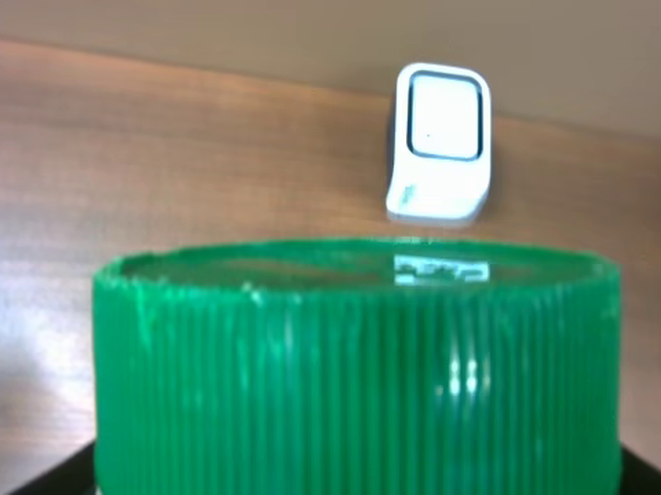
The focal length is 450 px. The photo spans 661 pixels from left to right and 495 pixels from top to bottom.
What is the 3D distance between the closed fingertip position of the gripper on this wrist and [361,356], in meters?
0.05

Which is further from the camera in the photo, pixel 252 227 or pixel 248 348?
pixel 252 227

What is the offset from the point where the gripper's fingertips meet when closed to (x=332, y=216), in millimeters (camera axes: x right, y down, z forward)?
(-2, -64, 336)

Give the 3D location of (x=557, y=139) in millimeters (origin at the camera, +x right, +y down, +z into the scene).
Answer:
(268, -128, 512)

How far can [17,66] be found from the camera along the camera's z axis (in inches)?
18.59

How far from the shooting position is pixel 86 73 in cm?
47.8

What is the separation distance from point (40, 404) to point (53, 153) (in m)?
0.23

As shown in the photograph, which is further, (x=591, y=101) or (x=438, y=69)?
(x=591, y=101)

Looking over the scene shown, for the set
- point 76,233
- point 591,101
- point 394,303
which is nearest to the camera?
point 394,303

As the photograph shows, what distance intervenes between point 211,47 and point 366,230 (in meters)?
0.25

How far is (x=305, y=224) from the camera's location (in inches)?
16.72

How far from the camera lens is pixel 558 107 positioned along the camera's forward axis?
0.50 m

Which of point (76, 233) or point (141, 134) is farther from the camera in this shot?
point (141, 134)

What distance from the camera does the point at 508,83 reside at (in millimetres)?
475

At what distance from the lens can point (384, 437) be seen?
0.05m

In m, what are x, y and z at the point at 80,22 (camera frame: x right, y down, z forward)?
(-0.249, -0.225, 0.458)

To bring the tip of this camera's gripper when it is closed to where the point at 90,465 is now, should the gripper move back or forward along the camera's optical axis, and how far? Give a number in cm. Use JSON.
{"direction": "back", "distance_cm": 3.2}

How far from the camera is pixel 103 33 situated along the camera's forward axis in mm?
467

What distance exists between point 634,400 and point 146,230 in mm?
457

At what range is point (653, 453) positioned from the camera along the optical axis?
1.172ft

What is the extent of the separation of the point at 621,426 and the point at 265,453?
16.82 inches

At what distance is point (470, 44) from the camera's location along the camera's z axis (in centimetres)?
43.8

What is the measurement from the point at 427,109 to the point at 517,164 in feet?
0.50

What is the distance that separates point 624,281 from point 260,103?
1.379 ft

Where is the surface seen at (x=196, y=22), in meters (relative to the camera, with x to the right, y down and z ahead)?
(-0.132, -0.222, 0.447)

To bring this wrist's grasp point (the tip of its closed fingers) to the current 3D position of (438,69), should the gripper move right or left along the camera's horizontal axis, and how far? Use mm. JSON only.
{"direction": "right", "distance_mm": 96}

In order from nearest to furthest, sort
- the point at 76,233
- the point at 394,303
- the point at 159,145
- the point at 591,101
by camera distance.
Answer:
the point at 394,303 < the point at 76,233 < the point at 159,145 < the point at 591,101
